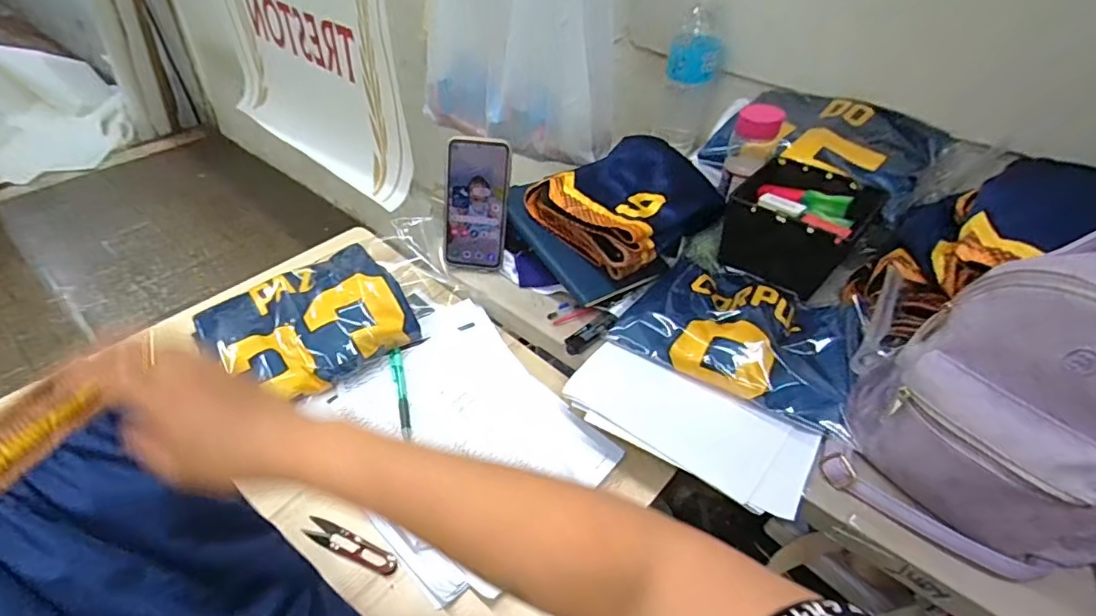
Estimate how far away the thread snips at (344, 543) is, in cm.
51.1
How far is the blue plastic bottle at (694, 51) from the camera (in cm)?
85.3
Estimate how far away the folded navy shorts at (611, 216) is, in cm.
71.9
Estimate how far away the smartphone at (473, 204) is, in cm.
68.5
